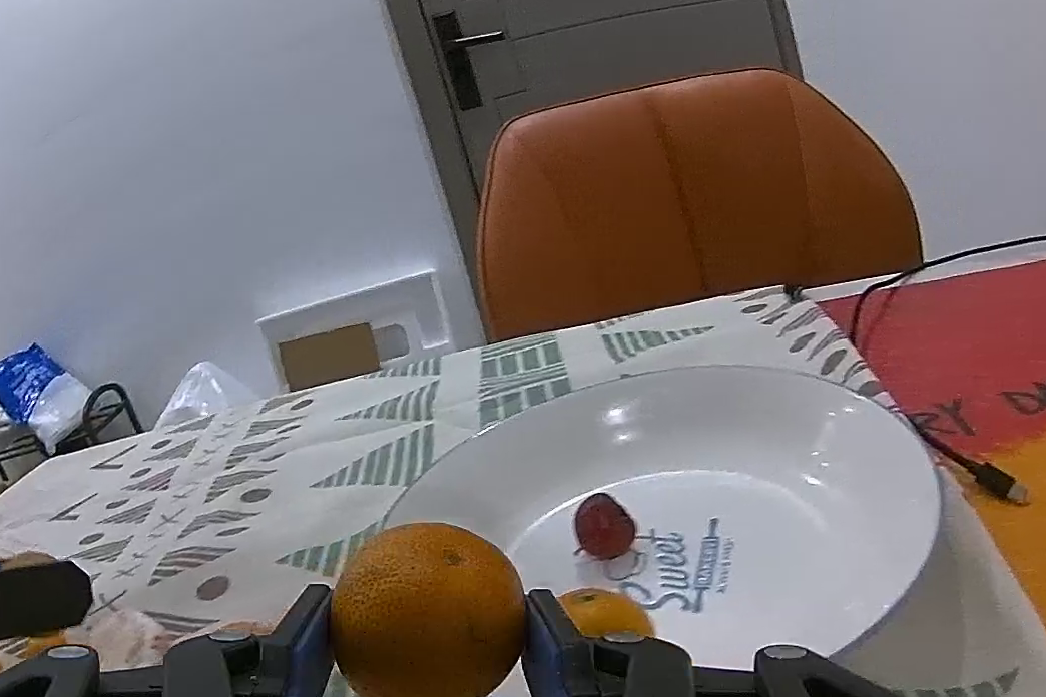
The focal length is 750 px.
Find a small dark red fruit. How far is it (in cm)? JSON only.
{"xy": [603, 529], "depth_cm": 27.8}
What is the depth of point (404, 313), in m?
1.79
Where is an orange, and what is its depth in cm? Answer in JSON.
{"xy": [425, 623], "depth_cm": 12.2}
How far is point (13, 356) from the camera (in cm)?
186.9
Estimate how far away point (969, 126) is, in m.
0.85
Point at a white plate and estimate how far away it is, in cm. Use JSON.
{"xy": [781, 502], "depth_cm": 27.4}
